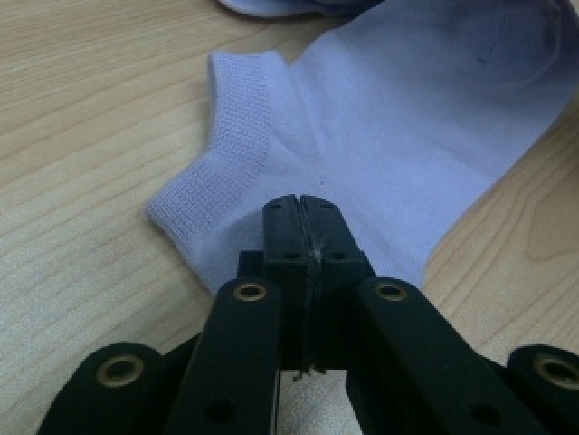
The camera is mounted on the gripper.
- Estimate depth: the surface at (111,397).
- In this image, the depth of the surface at (111,397) is roughly 5.0 centimeters.
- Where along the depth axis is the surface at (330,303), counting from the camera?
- The estimated depth of the surface at (330,303) from the camera is 7.6 centimeters.
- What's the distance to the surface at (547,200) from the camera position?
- The surface at (547,200) is at a depth of 15.1 centimeters.
